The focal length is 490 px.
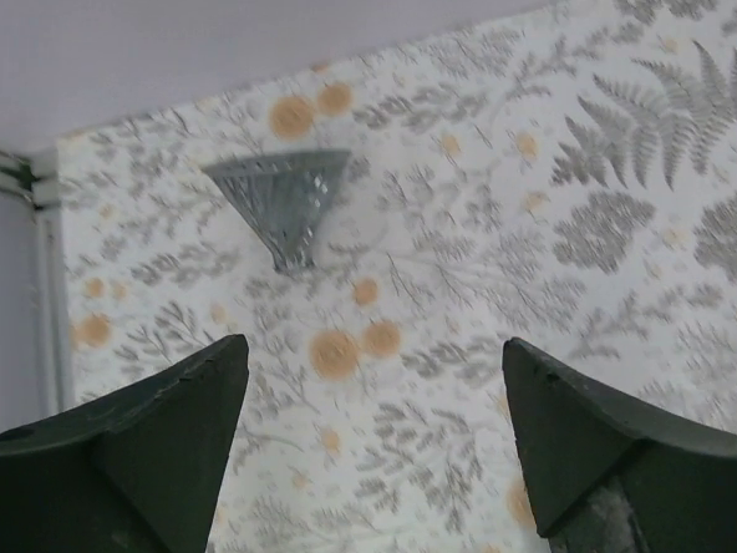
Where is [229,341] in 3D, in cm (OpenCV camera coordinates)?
(-3.8, 1.8, 13.3)

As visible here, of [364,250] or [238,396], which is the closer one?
[238,396]

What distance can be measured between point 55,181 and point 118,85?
144 mm

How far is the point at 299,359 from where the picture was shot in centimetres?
39.1

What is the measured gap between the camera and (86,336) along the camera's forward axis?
439 millimetres

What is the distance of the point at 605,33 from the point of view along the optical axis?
36.2 centimetres

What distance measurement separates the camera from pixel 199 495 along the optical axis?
0.356ft

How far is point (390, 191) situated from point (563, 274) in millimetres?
146

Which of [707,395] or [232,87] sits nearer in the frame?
[707,395]

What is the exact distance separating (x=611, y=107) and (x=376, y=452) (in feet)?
1.029

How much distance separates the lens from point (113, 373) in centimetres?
42.8

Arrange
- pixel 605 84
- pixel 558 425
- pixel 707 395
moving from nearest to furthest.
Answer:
pixel 558 425 → pixel 707 395 → pixel 605 84

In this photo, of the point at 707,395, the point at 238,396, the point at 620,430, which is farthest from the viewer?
the point at 707,395

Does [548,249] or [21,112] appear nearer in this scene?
[548,249]

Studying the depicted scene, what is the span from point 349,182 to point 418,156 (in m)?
0.060

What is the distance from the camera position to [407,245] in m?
0.380

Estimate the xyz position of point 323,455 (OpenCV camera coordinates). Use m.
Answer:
(-0.035, 0.140, 0.378)

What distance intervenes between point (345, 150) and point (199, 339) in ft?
0.654

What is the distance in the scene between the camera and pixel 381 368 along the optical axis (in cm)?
37.5

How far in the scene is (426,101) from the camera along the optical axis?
1.275 ft

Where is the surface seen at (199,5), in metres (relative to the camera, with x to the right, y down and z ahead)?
(-0.113, -0.182, 0.327)

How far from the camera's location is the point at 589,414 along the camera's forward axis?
85mm

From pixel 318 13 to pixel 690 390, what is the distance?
0.373m
